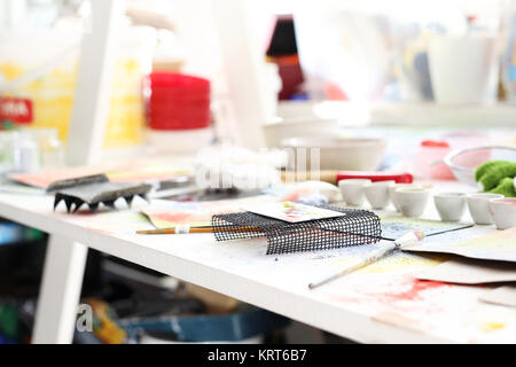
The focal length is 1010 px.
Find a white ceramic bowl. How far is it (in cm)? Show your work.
Pixel: (341, 153)
Edge pixels: (283, 146), (382, 155)
Span in the image = √((382 − 283)² + (155 − 146)²) = 99 px
Physical span ≈ 12.1 cm
Depth = focal length × physical span ÷ span in the image = 1010 × 12.1 ÷ 99 = 123.4 cm
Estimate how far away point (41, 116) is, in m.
1.45
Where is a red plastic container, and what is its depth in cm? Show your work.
Pixel: (178, 102)
Edge pixels: (149, 96), (209, 108)
Span in the image = √((209 − 149)² + (108 − 96)²) = 61 px
Physical span ≈ 9.2 cm
Depth = focal length × physical span ÷ span in the image = 1010 × 9.2 ÷ 61 = 152.3 cm
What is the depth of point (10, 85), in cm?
143.4
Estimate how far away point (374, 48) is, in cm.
172.1
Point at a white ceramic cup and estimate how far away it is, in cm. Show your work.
Pixel: (463, 69)
Edge pixels: (444, 36), (483, 102)
Span in the image = √((483 − 444)² + (102 − 36)²) = 77 px
Physical span ≈ 11.9 cm
Depth = focal length × physical span ÷ span in the image = 1010 × 11.9 ÷ 77 = 156.1 cm
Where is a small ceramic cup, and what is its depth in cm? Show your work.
Pixel: (481, 208)
Edge pixels: (481, 224), (482, 194)
Span in the image = √((482 − 481)² + (224 − 194)²) = 30 px
Physical span ≈ 3.0 cm
Depth = focal length × physical span ÷ span in the image = 1010 × 3.0 ÷ 30 = 101.0 cm
